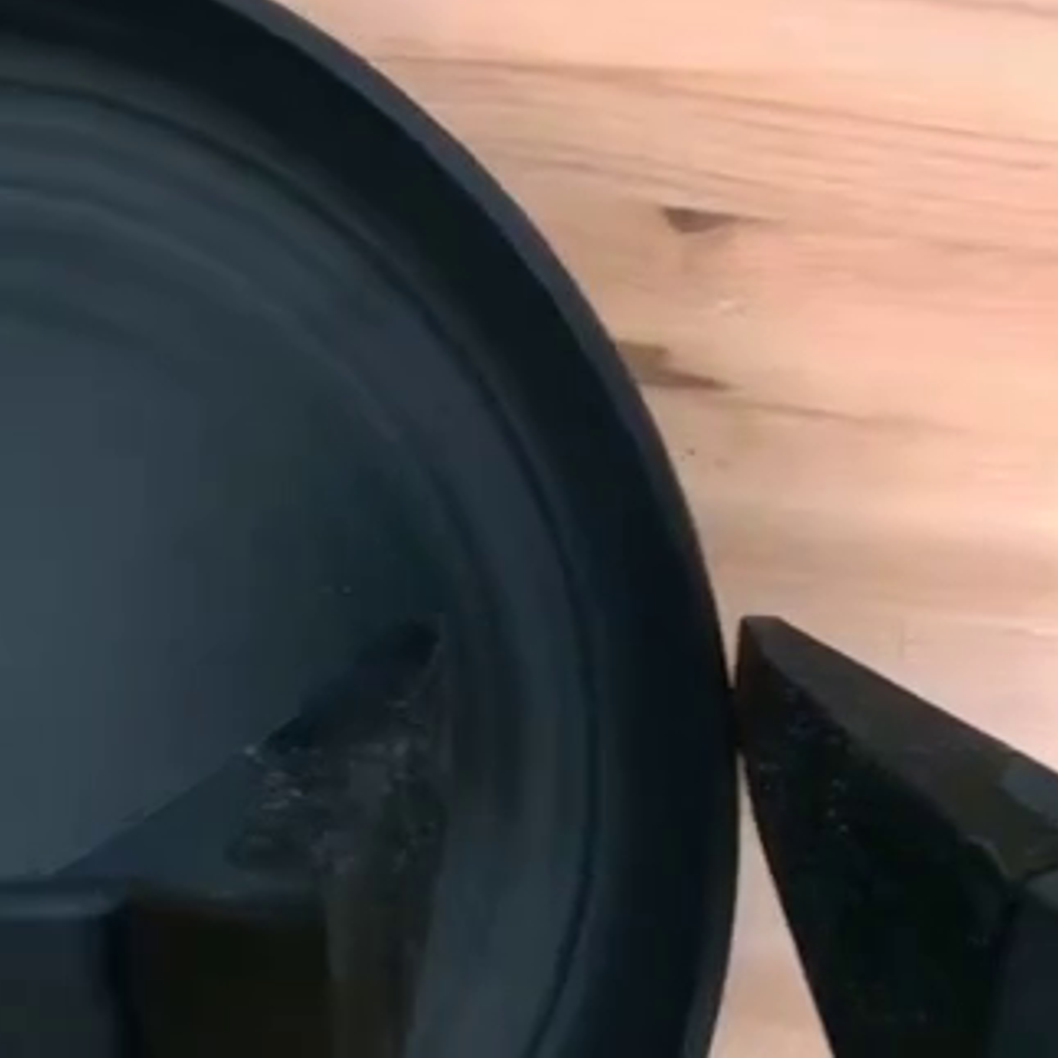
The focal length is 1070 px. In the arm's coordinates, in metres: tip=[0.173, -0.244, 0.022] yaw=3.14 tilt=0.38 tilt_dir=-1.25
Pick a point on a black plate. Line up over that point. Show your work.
Black plate: at (47, 384)
Going straight down, the gripper lands at: (611, 639)
Error right in the picture ≈ -0.070 m
Error up in the picture ≈ 0.030 m
Picture right, in the arm's axes = (cos(yaw), sin(yaw)) = (cos(3.14), sin(3.14)) = (-1.000, 0.002)
Picture up, in the arm's axes = (-sin(yaw), cos(yaw)) = (-0.002, -1.000)
Move = error right · picture right + error up · picture up = -0.070 · (-1.000, 0.002) + 0.030 · (-0.002, -1.000) = (0.070, -0.030) m
Goal = tip + move = (0.173, -0.244) + (0.070, -0.030) = (0.243, -0.274) m
Distance to move = √(0.070² + (-0.030)²) = 0.076 m
Lined up to begin with (within 0.02 m)? 0.076 ≥ 0.02, so no
